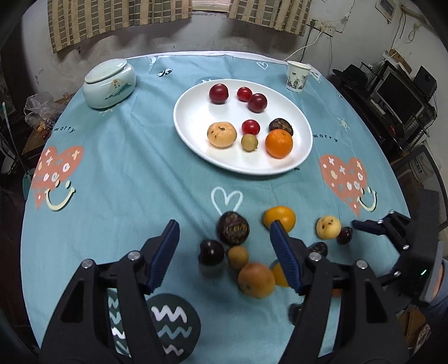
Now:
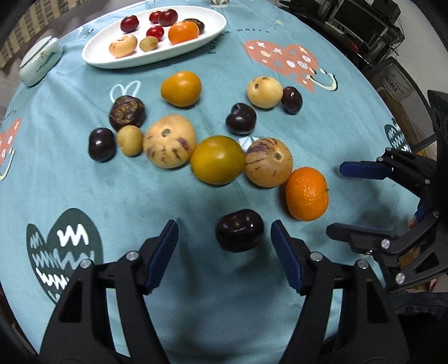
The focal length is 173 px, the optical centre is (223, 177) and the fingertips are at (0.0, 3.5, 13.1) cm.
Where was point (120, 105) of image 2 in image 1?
[231, 224]
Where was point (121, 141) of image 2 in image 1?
[233, 259]
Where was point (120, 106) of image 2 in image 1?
[231, 224]
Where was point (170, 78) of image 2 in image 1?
[273, 208]
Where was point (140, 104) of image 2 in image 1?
[247, 227]
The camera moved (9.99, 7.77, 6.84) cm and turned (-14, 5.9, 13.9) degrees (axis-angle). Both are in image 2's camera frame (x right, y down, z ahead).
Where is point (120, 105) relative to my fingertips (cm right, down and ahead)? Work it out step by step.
Same point in image 1: (231, 224)
Lens distortion: too large to triangulate
Depth by eye: about 13.9 cm
Right of the camera: about -10.3 cm
Down from the camera: about -7.2 cm
From the fingertips = (right, down, depth) - fingertips = (-10.3, -7.2, 13.9) - (0.0, 3.5, 13.1) = (-10.3, -10.7, 0.8) cm
Would closing now pinch that exact spot? no
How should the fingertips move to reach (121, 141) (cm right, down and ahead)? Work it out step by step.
Same point in image 1: (233, 259)
Lens distortion: too large to triangulate
Depth by eye: about 12.9 cm
Right of the camera: about -8.9 cm
Down from the camera: about -3.1 cm
From the fingertips = (right, down, depth) - fingertips = (-8.9, -3.1, 12.9) - (0.0, 3.5, 13.1) = (-8.9, -6.6, -0.2) cm
Would closing now pinch that exact spot? no
